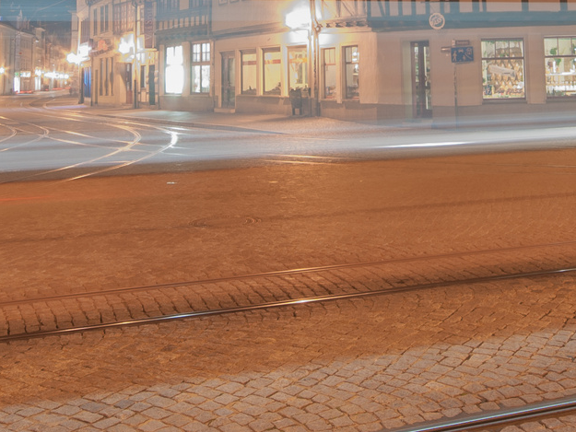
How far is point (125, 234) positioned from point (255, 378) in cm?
494

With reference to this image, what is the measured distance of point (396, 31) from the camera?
95.3 ft

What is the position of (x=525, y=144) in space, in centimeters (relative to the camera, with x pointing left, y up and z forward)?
(-593, 180, 2041)

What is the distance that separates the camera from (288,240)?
8.51 metres

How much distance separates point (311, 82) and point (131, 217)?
2363 cm

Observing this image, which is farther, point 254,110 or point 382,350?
point 254,110

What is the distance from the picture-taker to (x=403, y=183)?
42.1ft

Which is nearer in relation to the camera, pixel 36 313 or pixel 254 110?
pixel 36 313

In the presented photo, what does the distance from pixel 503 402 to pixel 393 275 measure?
9.18 feet

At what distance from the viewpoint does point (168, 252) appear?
811 cm

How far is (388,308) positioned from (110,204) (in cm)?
659

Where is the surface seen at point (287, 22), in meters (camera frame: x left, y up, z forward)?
(-0.05, 7.39, 31.61)

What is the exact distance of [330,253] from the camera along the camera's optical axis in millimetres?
7713

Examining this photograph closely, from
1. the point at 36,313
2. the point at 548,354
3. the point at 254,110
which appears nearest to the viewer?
the point at 548,354

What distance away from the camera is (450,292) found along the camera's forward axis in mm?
6108

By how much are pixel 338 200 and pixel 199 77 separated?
33.3 meters

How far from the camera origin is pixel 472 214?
962 centimetres

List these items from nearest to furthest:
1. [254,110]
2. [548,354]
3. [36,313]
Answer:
[548,354], [36,313], [254,110]

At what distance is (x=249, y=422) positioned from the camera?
391 centimetres

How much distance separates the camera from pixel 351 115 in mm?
31073

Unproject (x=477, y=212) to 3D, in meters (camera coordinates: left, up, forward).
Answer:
(-2.24, 0.06, 9.75)

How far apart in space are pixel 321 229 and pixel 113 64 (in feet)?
178
